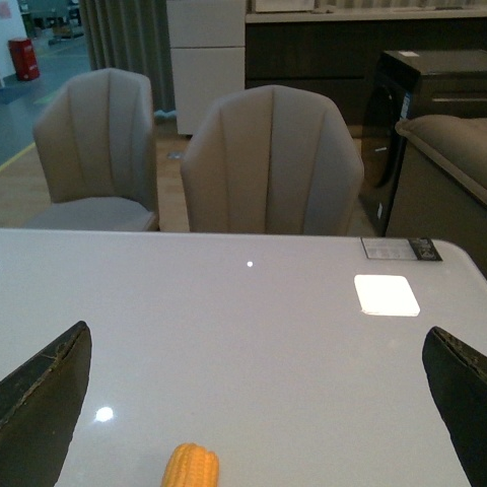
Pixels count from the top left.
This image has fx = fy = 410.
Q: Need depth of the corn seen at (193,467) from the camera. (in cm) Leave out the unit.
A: 36.4
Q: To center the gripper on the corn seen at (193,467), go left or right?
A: left
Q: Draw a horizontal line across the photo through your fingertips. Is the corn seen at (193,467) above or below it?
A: below
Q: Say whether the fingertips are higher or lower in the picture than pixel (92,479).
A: higher
